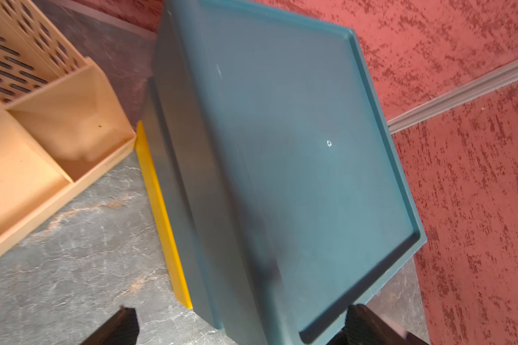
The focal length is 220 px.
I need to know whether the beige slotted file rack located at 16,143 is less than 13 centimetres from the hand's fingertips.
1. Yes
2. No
2. No
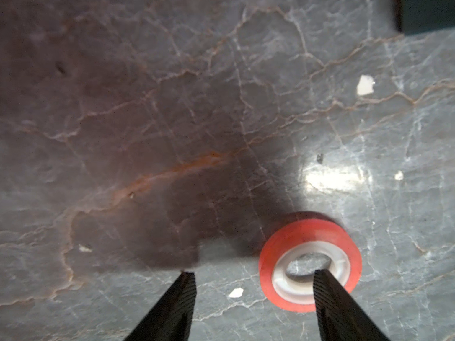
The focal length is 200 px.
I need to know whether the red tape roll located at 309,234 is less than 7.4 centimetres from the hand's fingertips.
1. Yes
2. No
1. Yes
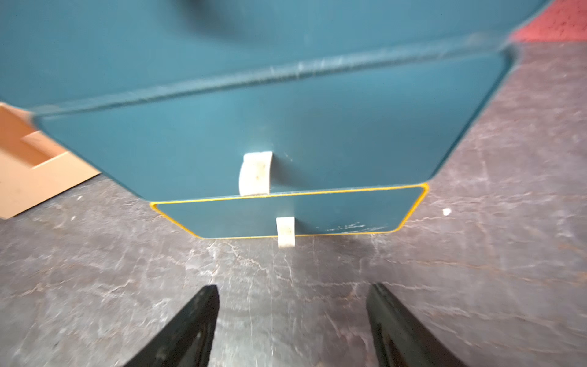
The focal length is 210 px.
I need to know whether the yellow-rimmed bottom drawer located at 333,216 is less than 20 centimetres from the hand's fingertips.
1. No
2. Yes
2. Yes
